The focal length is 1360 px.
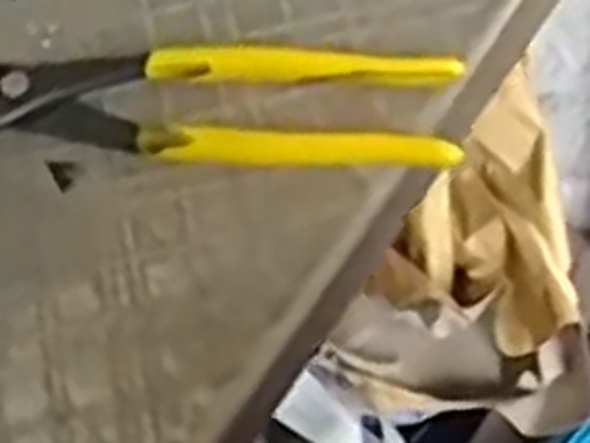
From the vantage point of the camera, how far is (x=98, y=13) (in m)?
0.50

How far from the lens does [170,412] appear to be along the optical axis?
0.41 metres

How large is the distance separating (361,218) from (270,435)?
548 mm

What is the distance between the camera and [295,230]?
43.9 centimetres

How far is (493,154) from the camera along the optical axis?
947 mm

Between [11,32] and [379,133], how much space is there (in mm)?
146

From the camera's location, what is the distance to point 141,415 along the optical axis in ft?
1.36

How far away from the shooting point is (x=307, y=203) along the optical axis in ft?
1.45

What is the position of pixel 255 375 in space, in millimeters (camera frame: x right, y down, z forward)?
(-12, 47, 422)

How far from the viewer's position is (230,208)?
446 millimetres

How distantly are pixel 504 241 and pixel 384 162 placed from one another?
488mm

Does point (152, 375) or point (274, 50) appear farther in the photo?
point (274, 50)

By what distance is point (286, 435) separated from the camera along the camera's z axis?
960mm

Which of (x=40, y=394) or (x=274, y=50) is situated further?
(x=274, y=50)

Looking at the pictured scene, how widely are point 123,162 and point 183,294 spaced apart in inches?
2.22

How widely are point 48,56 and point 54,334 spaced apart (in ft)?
0.37

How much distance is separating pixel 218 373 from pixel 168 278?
37mm

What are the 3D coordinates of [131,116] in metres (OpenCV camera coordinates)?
(-0.057, -0.037, 0.471)

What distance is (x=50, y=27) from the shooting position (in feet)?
1.62

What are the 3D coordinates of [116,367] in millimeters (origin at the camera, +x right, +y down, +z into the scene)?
(-55, 45, 423)
